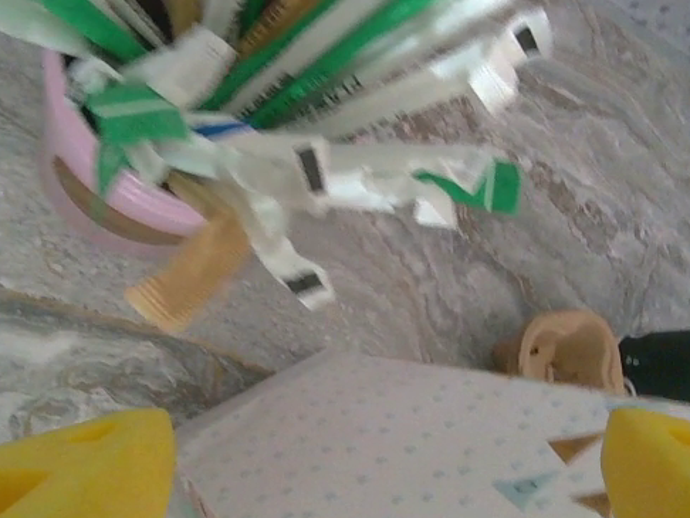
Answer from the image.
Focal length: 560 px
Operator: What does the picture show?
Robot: A pink container full of thin paper packets stands on a marbled surface, near a pale patterned item and a small tan object, with two yellow gripper fingers at the bottom.
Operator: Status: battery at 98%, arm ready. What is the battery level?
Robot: 98%
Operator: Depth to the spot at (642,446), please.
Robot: 7.9 cm.
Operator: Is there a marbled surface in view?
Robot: Yes, there is a grey and brown marbled surface.
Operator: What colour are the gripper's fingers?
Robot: Yellow
